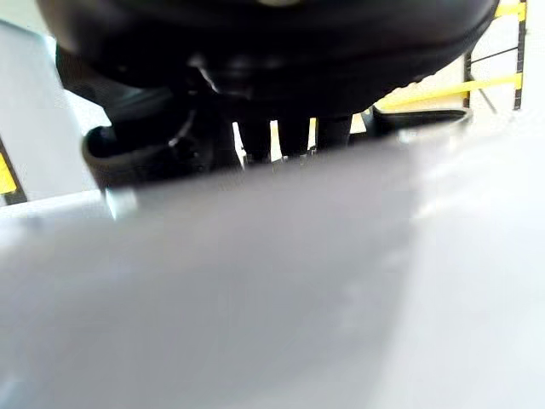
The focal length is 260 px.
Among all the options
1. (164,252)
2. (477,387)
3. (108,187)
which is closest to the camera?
(477,387)

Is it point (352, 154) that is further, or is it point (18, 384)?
point (352, 154)

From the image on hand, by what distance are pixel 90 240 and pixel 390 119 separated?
14.2 centimetres

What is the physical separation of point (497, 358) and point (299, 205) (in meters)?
0.084

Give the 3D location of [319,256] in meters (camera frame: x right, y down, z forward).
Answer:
(0.017, 0.016, 0.089)

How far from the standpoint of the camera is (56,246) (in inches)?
4.18

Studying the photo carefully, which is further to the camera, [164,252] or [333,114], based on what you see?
[164,252]

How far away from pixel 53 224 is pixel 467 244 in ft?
0.533

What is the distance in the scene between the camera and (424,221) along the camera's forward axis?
3.25 inches

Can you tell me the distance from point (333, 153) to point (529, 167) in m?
0.070

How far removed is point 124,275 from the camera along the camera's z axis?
7.3cm

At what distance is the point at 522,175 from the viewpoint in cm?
9.3

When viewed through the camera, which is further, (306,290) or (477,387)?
(306,290)

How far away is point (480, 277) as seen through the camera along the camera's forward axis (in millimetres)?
59

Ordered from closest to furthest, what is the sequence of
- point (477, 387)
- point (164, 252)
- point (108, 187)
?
point (477, 387) → point (108, 187) → point (164, 252)

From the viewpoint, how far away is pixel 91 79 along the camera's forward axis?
5.1cm

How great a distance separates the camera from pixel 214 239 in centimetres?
10.2

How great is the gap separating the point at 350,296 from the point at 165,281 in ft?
0.187

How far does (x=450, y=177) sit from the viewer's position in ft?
0.378

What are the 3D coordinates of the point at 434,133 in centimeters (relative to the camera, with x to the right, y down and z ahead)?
(8.5, -4.0, 13.3)

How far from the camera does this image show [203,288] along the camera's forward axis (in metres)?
0.066

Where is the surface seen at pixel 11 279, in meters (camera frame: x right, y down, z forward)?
(-0.098, 0.026, 0.096)
